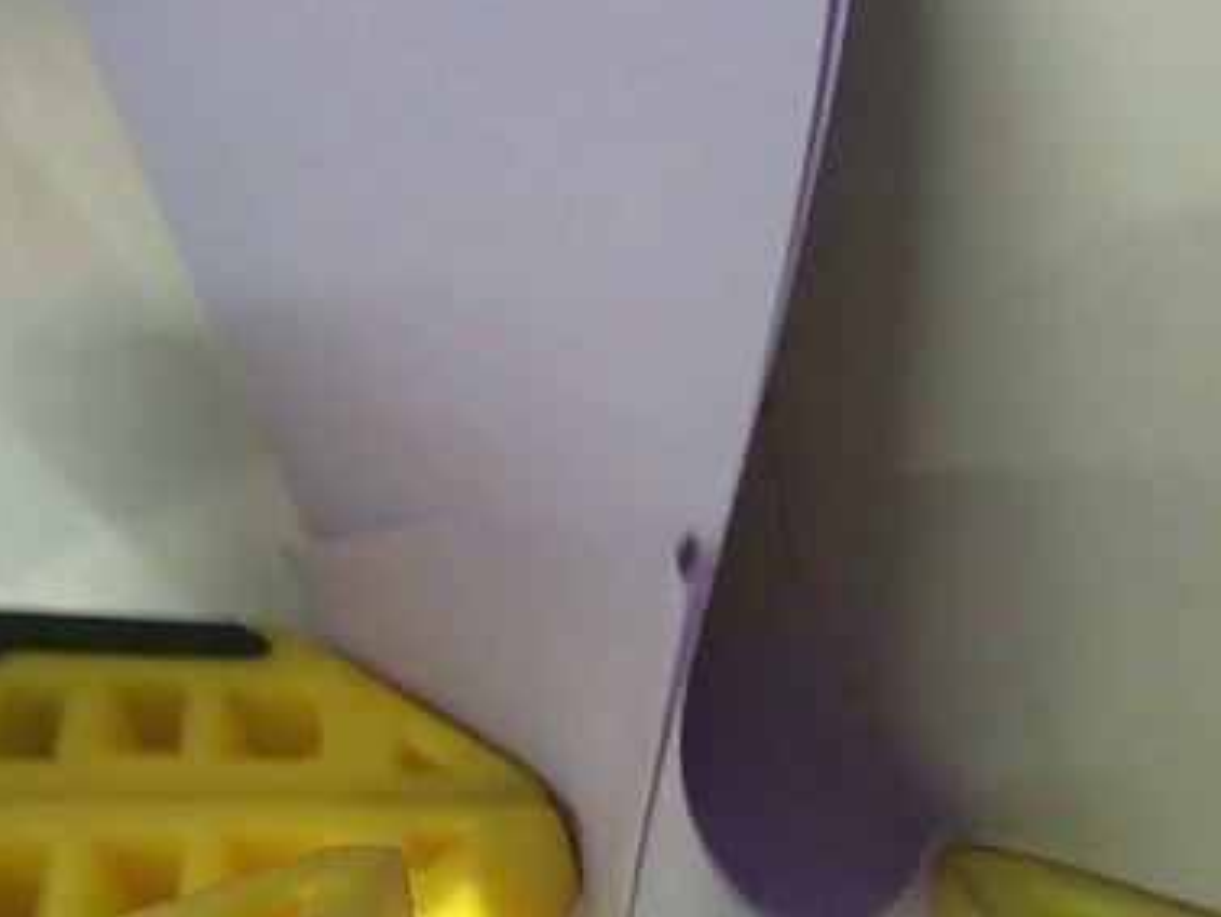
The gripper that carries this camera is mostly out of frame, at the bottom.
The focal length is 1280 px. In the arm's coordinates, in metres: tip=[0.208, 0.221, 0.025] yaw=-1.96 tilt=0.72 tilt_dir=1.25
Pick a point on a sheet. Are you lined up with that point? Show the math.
Sheet: pixel (500, 98)
Going straight down, the gripper lands at: (793, 799)
Gap right in the image ~ -0.030 m
Gap up in the image ~ 0.052 m
Image right, in the arm's axes = (cos(yaw), sin(yaw)) = (cos(-1.96), sin(-1.96)) = (-0.379, -0.925)
Image up, in the arm's axes = (-sin(yaw), cos(yaw)) = (0.925, -0.379)
Move = gap right * image right + gap up * image up = -0.030 * (-0.379, -0.925) + 0.052 * (0.925, -0.379) = (0.059, 0.008) m
Goal = tip + move = (0.208, 0.221) + (0.059, 0.008) = (0.267, 0.229) m
Length of the move = sqrt(0.059**2 + 0.008**2) = 0.060 m
Lined up (within 0.02 m)? 0.060 >= 0.02, so no
